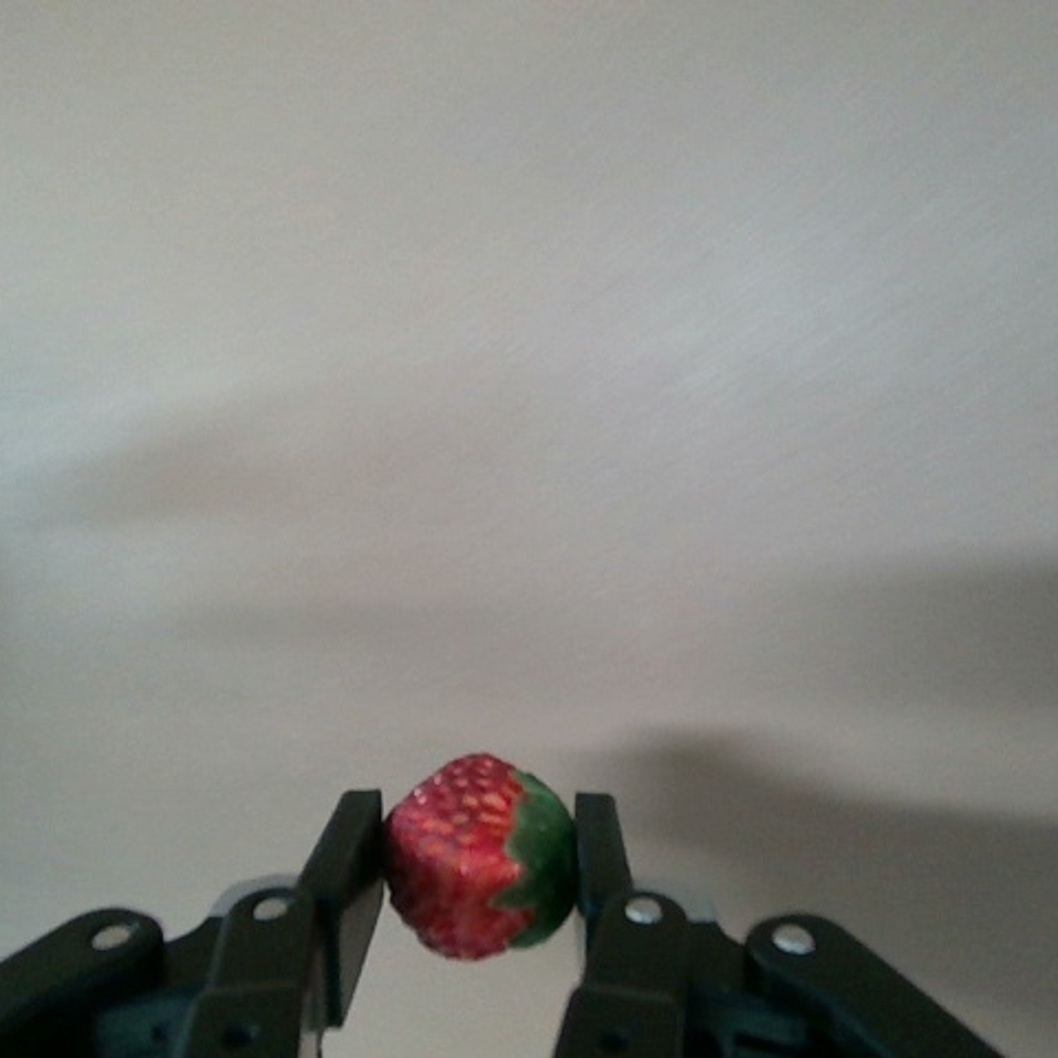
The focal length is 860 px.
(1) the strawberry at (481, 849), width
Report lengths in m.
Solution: 0.031 metres
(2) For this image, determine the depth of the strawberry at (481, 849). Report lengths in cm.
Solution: 13.3 centimetres
